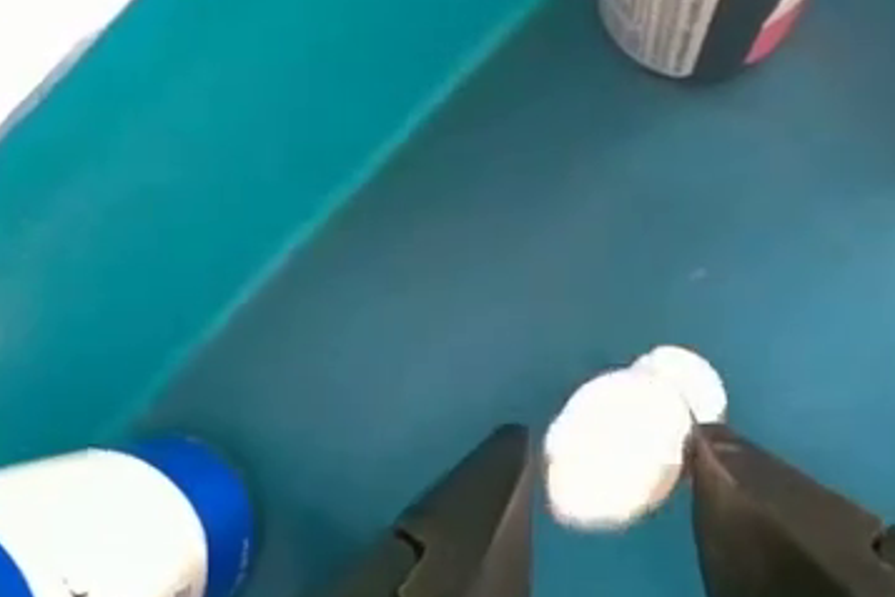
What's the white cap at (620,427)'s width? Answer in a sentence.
From the image, the width of the white cap at (620,427) is estimated at 0.7 inches.

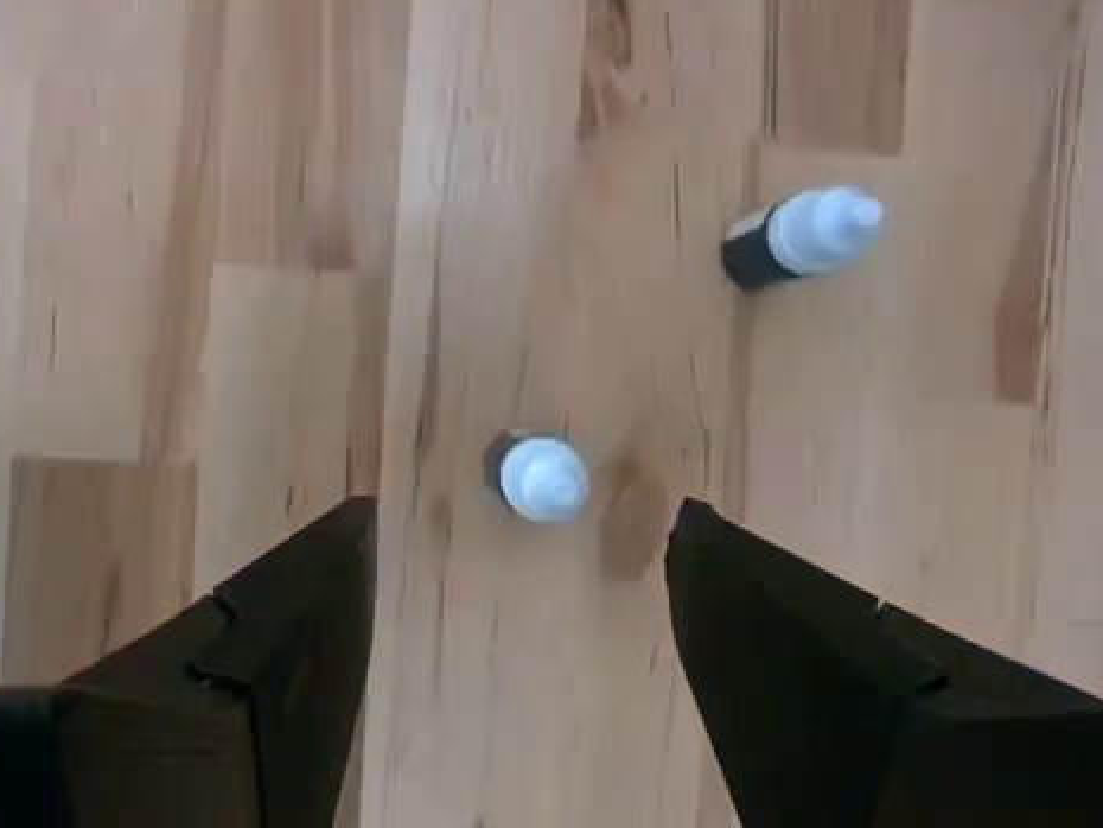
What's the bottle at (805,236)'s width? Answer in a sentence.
From the image, the width of the bottle at (805,236) is estimated at 0.7 inches.

